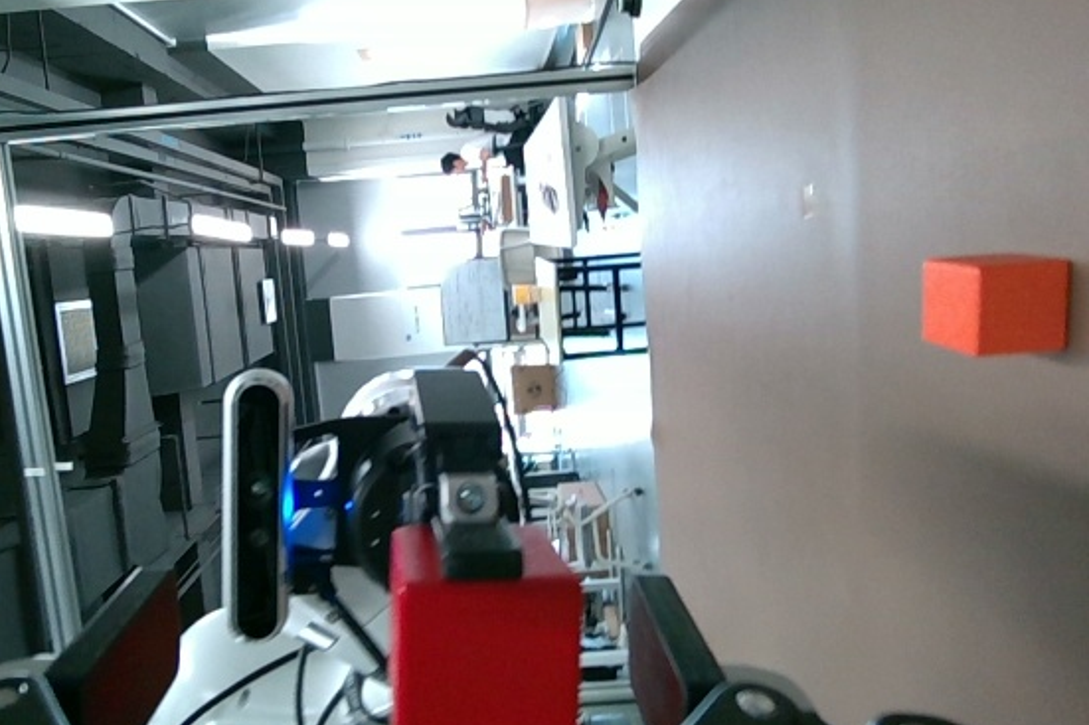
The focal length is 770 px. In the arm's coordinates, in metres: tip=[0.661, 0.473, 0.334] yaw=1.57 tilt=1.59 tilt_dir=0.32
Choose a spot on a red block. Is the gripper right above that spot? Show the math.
Red block: at (485, 650)
Spot straight below the gripper: right of the image
Offset right in the image ≈ 0.043 m, after correcting for the viewing angle (in raw pixels, the point is left of the landing spot)
Offset up in the image ≈ -0.021 m
Image right, in the arm's axes = (cos(yaw), sin(yaw)) = (cos(1.57), sin(1.57)) = (0.001, 1.000)
Image up, in the arm's axes = (-sin(yaw), cos(yaw)) = (-1.000, 0.001)
Move = offset right * image right + offset up * image up = 0.043 * (0.001, 1.000) + (-0.021) * (-1.000, 0.001) = (0.021, 0.043) m
New position = tip + move = (0.661, 0.473) + (0.021, 0.043) = (0.682, 0.516) m
Distance to move = sqrt(0.021^2 + 0.043^2) = 0.048 m
Lined up (within 0.02 m)? 0.048 >= 0.02, so no
